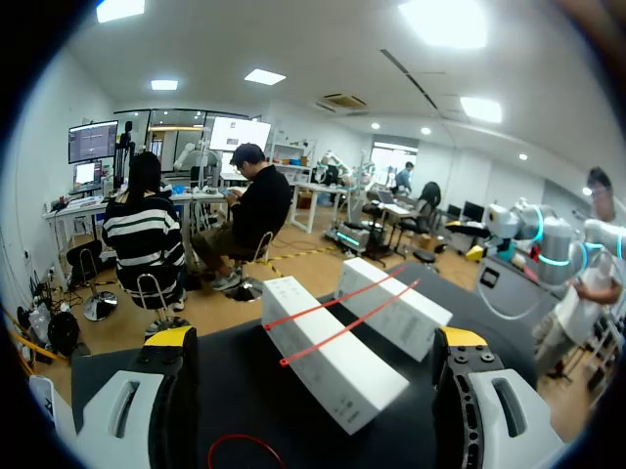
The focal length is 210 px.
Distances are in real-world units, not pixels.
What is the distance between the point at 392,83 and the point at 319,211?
3333mm

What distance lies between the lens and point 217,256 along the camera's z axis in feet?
4.868

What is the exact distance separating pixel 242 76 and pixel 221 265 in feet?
10.980

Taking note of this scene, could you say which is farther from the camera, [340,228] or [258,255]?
[340,228]

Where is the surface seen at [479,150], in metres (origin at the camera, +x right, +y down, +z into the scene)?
(3.715, -2.080, 3.326)

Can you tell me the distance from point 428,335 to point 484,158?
5.035 meters

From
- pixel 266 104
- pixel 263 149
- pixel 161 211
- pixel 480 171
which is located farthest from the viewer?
pixel 266 104

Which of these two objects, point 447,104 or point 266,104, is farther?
point 266,104

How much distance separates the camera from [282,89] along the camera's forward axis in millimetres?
3245

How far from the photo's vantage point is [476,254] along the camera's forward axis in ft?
1.213

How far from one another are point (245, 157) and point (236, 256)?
70.9 cm

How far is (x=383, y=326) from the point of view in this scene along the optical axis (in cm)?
41.5

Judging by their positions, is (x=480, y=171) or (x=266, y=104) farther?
(x=266, y=104)

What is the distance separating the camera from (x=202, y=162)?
2.343 m

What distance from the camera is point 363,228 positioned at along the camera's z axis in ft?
9.724

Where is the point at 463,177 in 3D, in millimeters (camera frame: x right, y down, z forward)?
(3417, -1510, 3831)

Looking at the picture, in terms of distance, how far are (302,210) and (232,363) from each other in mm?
4514

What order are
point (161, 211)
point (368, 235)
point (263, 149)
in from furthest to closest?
point (368, 235)
point (263, 149)
point (161, 211)

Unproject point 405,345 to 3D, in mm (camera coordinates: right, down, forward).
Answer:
(186, 221, 372)

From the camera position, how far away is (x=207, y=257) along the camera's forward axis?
145.8 cm

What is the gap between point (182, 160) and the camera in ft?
7.229

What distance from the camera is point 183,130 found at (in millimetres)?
4015

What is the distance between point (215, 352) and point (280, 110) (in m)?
5.004
